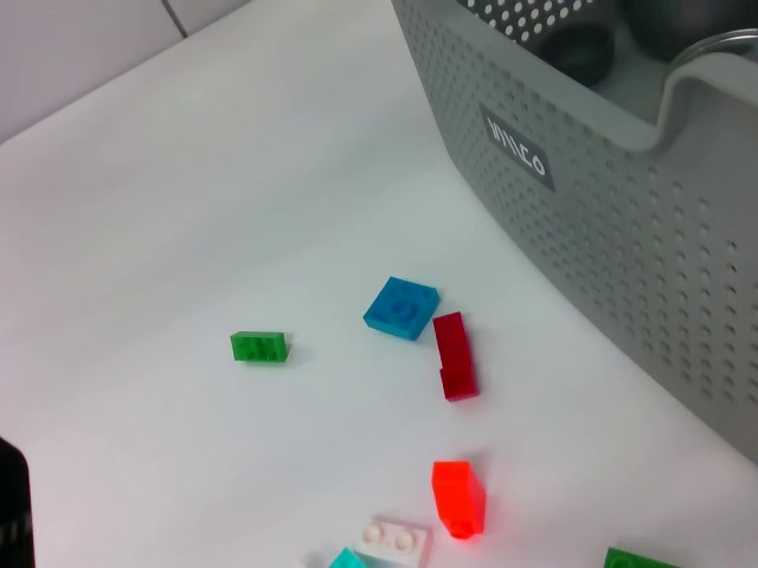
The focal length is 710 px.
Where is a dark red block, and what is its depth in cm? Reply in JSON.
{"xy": [455, 356], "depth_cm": 36.7}
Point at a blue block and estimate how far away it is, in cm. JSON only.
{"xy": [400, 307], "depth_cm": 40.0}
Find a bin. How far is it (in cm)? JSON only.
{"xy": [616, 236], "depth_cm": 26.5}
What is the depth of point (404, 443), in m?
0.356
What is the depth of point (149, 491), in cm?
39.2
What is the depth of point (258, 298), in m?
0.459
